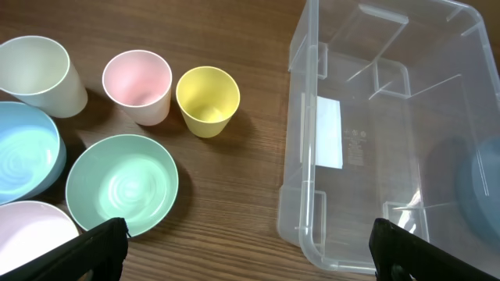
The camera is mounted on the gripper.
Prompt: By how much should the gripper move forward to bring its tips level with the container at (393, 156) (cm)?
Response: about 29.8 centimetres

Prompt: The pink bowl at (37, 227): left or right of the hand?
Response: left

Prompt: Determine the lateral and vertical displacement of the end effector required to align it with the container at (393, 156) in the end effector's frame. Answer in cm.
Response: right: 24.0 centimetres; down: 13.6 centimetres

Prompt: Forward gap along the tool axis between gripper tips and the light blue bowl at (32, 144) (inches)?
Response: about 8.4 inches

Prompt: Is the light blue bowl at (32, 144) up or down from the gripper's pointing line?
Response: down

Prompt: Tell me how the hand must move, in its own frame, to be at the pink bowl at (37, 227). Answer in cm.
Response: left: 24.5 centimetres; down: 14.5 centimetres; forward: 14.5 centimetres

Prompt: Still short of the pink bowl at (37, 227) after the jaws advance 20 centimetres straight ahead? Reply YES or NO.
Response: NO

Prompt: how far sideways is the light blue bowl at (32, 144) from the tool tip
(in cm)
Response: left: 27.7 centimetres

